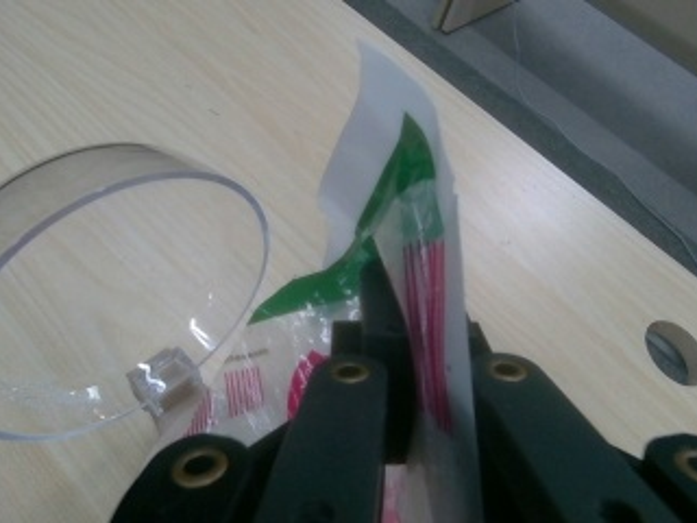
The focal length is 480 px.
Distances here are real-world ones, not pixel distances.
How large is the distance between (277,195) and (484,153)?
0.603 feet

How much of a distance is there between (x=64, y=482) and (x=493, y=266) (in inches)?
10.99

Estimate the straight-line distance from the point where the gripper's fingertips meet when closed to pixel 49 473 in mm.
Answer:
199

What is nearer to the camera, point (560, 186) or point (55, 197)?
point (55, 197)

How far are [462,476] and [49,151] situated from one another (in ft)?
1.08

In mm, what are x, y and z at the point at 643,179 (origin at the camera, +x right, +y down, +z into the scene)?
(936, -259, 1481)

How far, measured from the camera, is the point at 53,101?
32.3 cm

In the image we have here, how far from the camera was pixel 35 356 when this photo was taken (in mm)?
238

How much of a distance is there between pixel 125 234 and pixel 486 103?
143.3cm

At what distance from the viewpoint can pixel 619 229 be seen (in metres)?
0.39

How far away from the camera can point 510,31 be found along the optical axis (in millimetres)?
1766

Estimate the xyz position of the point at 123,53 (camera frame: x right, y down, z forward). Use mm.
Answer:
(-172, -159, 362)

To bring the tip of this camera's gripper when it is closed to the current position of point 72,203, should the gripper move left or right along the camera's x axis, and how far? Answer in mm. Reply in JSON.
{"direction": "left", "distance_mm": 61}

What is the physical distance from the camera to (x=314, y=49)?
41.7 centimetres

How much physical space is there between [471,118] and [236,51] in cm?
20.9

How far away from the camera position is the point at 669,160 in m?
1.57

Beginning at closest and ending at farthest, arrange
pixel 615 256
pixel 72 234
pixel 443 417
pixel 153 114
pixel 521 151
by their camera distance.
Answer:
pixel 443 417, pixel 72 234, pixel 153 114, pixel 615 256, pixel 521 151

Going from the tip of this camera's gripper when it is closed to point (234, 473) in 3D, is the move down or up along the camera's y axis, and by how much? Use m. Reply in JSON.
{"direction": "down", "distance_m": 0.018}

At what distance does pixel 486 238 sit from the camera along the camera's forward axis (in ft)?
1.15

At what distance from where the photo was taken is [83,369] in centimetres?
24.0

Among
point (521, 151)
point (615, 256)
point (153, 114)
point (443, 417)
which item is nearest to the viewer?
point (443, 417)

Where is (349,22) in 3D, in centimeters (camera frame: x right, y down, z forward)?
(0.1, -22.8, 45.0)

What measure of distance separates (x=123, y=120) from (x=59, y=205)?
0.911ft

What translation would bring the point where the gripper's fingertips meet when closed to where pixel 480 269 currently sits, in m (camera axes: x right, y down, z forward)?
(0.083, -0.001, 0.220)

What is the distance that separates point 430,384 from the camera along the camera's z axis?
2.89 inches

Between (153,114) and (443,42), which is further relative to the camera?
(443,42)

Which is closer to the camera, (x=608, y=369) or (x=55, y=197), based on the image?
(x=55, y=197)
